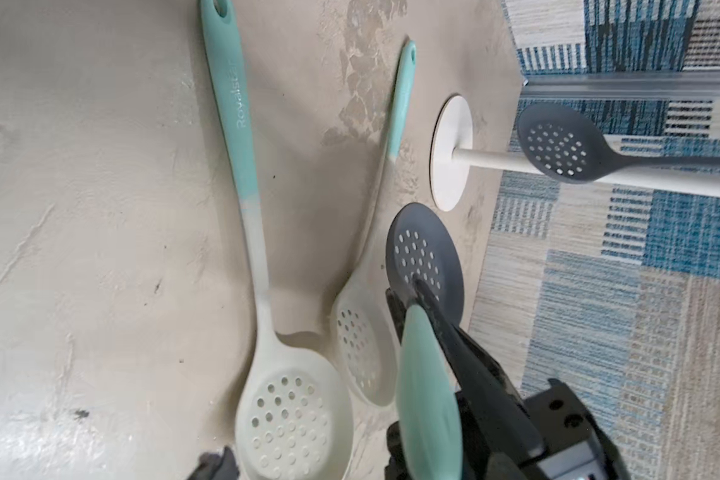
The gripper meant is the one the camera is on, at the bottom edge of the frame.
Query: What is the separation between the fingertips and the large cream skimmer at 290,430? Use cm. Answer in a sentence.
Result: The fingertips are 24 centimetres from the large cream skimmer at 290,430.
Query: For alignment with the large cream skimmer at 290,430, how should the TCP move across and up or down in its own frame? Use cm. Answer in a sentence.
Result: In the tool frame, pointing the fingers straight at the large cream skimmer at 290,430 calls for a shift of 5 centimetres left and 17 centimetres down.
